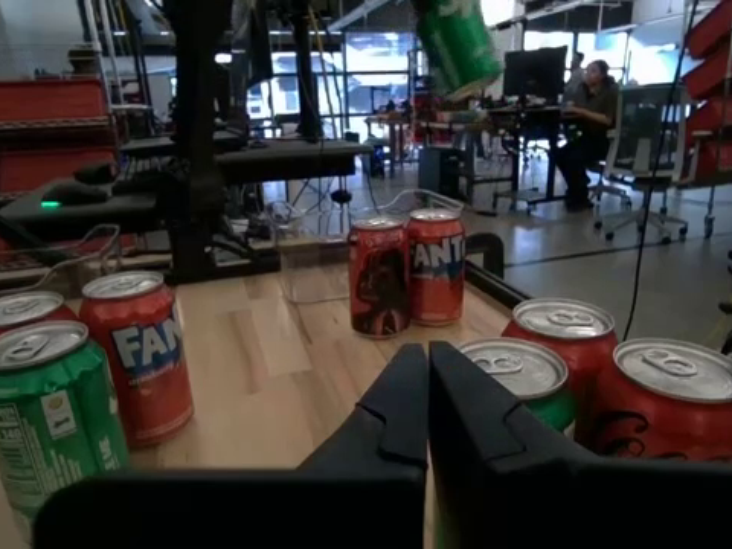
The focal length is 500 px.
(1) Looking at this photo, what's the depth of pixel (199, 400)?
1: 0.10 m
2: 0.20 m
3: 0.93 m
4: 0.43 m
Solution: 4
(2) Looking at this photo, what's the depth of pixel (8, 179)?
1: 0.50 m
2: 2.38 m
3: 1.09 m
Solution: 2
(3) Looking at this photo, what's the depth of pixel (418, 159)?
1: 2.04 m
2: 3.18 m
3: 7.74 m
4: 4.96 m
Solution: 4
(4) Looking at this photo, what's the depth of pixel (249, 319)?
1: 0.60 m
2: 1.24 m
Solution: 1
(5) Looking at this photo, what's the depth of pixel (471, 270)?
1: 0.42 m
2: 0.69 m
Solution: 2
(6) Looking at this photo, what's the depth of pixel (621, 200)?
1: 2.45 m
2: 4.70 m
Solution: 2
